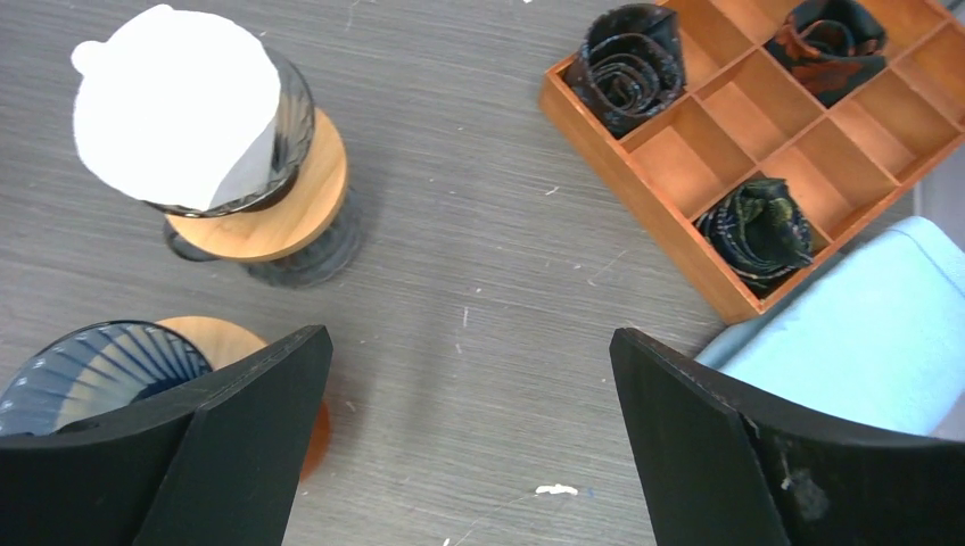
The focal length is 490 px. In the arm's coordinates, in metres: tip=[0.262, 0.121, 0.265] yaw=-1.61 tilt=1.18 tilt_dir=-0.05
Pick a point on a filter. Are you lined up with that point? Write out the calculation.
Filter: pixel (172, 108)
Going straight down, the gripper lands at: (465, 398)
Offset right in the picture ≈ -0.143 m
Offset up in the picture ≈ 0.122 m
Picture right, in the arm's axes = (cos(yaw), sin(yaw)) = (cos(-1.61), sin(-1.61)) = (-0.039, -0.999)
Picture up, in the arm's axes = (-sin(yaw), cos(yaw)) = (0.999, -0.039)
Move = offset right · picture right + offset up · picture up = -0.143 · (-0.039, -0.999) + 0.122 · (0.999, -0.039) = (0.127, 0.138) m
New position = tip + move = (0.262, 0.121) + (0.127, 0.138) = (0.389, 0.259) m
Distance to move = √(0.127² + 0.138²) = 0.188 m
Lined up (within 0.02 m)? 0.188 ≥ 0.02, so no
